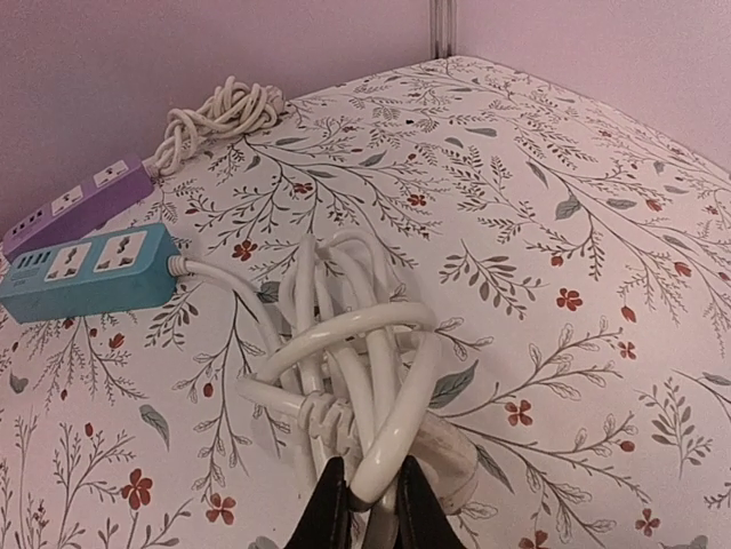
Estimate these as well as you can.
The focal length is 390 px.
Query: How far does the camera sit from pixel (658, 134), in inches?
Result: It's about 13.8 inches away.
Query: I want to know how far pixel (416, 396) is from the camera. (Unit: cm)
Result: Depth: 8.7 centimeters.
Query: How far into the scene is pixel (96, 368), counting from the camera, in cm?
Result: I'd estimate 19.2 centimeters.
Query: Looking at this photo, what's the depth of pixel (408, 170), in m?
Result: The depth is 0.306 meters.
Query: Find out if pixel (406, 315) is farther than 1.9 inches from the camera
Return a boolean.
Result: true
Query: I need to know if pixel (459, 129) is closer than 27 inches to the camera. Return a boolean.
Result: true
